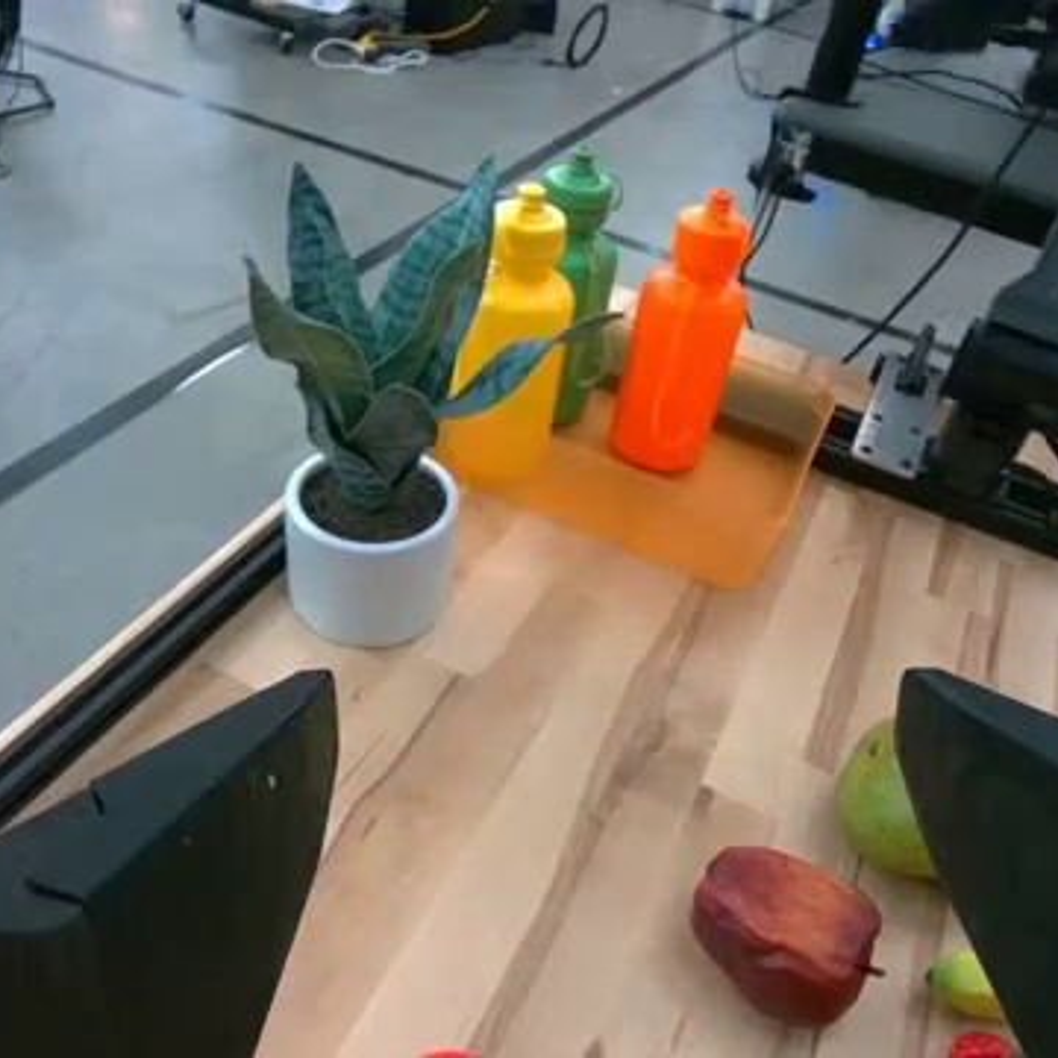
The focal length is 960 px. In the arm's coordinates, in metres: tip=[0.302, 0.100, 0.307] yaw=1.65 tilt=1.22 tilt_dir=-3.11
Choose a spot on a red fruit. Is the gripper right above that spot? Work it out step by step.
Red fruit: at (786, 924)
Spot straight below the gripper: below the picture
Gap right in the picture ~ 0.126 m
Gap up in the picture ~ 0.122 m
Picture right, in the arm's axes = (cos(yaw), sin(yaw)) = (cos(1.65), sin(1.65)) = (-0.079, 0.997)
Picture up, in the arm's axes = (-sin(yaw), cos(yaw)) = (-0.997, -0.079)
Move = gap right * picture right + gap up * picture up = 0.126 * (-0.079, 0.997) + 0.122 * (-0.997, -0.079) = (-0.132, 0.116) m
Target = tip + move = (0.302, 0.100) + (-0.132, 0.116) = (0.170, 0.216) m
Length of the move = sqrt((-0.132)**2 + 0.116**2) = 0.176 m
Lined up (within 0.02 m)? 0.176 >= 0.02, so no
